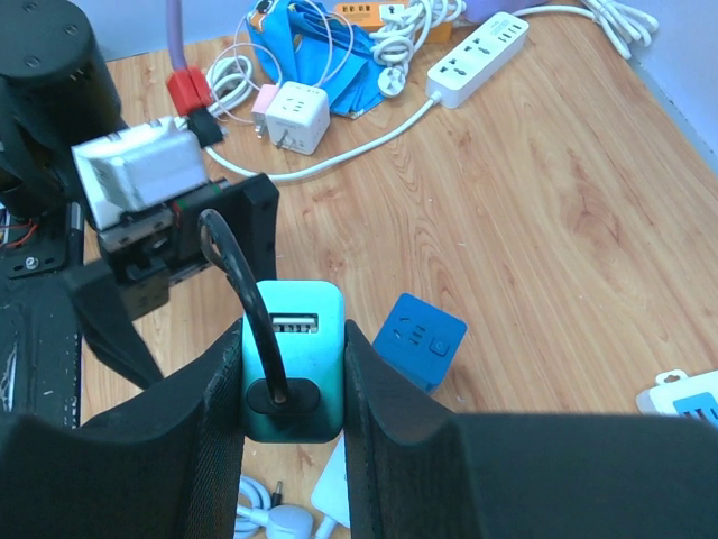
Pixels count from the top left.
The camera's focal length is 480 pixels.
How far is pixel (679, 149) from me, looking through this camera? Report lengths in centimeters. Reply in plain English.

The range from the camera to pixel (679, 149) is 58.0 cm.

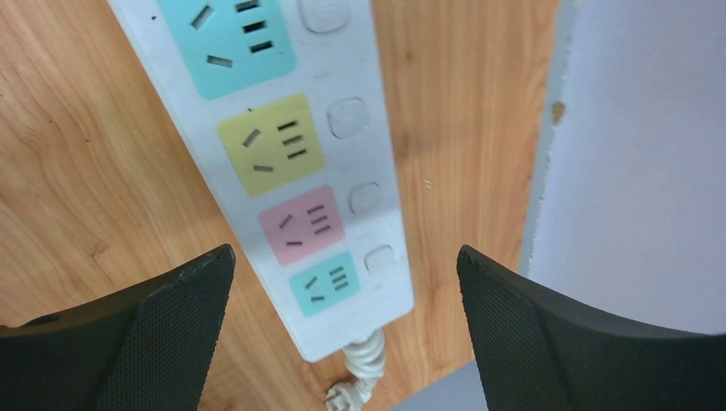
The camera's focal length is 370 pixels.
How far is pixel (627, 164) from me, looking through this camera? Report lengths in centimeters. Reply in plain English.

The range from the camera to pixel (627, 164) is 23.6 cm.

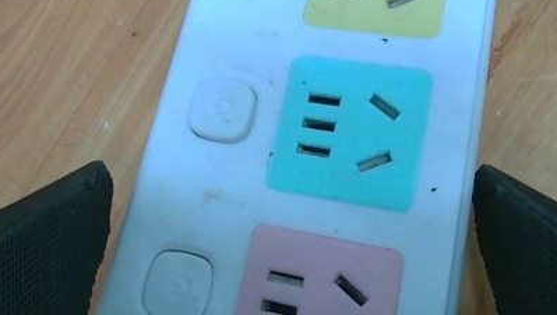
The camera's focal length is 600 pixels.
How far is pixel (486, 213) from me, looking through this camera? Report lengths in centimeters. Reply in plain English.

The range from the camera to pixel (486, 213) is 13.7 cm.

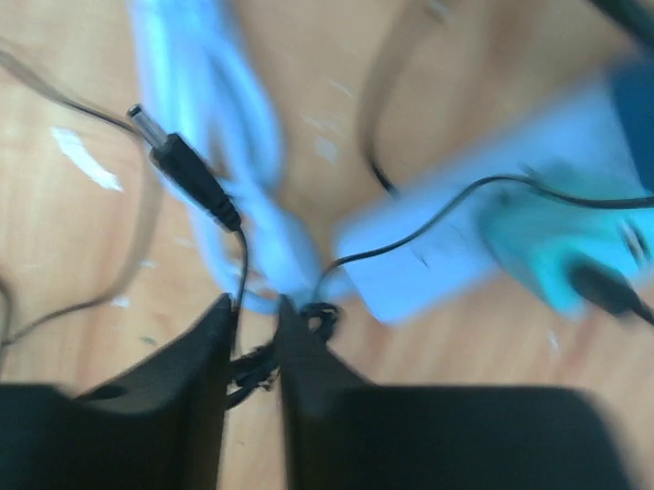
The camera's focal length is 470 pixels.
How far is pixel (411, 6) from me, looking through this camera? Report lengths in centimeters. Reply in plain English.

The range from the camera to pixel (411, 6) is 18.9 cm.

